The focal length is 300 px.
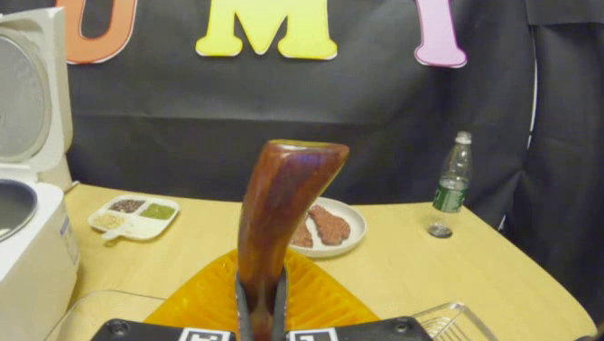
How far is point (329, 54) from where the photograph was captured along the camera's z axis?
2.230ft

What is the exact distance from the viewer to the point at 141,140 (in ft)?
2.131

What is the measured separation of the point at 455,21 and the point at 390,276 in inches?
31.29

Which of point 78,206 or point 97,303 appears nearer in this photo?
point 97,303

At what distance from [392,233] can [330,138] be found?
0.318 meters

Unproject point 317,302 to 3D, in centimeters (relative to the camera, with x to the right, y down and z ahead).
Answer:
(0.7, 5.3, 9.4)

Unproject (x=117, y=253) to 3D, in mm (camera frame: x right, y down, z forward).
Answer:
(-292, 167, 390)

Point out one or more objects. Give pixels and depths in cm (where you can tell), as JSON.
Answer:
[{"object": "bottle", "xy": [450, 184], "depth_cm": 51.9}, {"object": "divided dish", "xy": [134, 215], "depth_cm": 50.4}, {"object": "table", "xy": [489, 275]}, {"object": "plate", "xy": [357, 227], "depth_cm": 55.2}, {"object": "wooden spoon", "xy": [277, 211], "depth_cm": 9.1}]

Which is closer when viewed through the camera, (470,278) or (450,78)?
(470,278)

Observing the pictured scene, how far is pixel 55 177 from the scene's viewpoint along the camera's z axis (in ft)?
1.584

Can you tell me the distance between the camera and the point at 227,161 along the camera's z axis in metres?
0.712

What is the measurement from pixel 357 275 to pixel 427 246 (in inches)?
7.00

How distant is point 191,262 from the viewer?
416mm

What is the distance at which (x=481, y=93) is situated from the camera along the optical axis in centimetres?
77.1

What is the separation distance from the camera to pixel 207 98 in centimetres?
65.5

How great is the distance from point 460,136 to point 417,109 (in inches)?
10.78

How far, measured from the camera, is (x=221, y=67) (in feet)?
2.106

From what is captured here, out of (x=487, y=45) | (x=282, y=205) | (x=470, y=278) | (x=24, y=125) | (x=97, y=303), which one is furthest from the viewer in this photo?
(x=487, y=45)
